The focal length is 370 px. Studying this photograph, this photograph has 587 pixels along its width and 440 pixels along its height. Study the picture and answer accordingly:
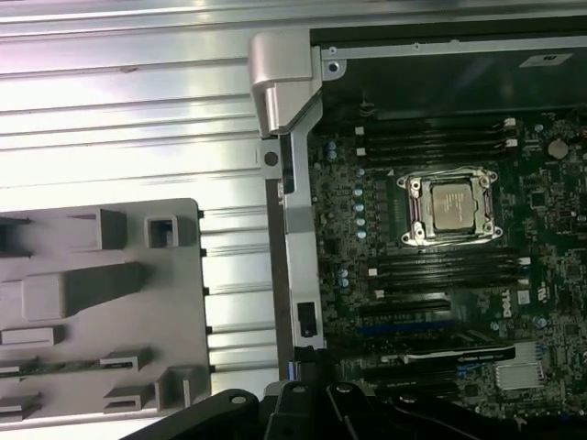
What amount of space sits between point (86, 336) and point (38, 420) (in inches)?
3.93

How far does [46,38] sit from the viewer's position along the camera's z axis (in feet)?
1.244

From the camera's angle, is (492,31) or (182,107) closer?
(492,31)

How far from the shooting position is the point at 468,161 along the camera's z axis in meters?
0.362

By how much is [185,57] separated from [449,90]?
26.5cm

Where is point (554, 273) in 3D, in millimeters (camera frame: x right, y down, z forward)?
(264, 49, 361)

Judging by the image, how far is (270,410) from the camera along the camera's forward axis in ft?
0.359

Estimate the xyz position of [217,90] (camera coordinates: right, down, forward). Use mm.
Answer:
(-78, -142, 380)

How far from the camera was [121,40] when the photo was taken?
38.1cm

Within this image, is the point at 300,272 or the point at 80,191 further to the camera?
the point at 80,191

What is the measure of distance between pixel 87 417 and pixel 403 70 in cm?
42.9

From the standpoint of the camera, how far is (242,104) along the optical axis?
0.380m

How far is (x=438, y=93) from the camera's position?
303mm

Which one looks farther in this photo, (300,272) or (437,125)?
(437,125)

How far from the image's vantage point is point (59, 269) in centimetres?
36.1

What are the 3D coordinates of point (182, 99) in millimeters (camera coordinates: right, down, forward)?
(-115, -132, 379)

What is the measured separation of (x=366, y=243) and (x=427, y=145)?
0.381 feet

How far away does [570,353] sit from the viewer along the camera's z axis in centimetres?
35.9

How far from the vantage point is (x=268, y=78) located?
8.35 inches

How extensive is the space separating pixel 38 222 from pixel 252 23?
0.990 feet

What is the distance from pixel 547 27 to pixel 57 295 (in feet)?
1.121
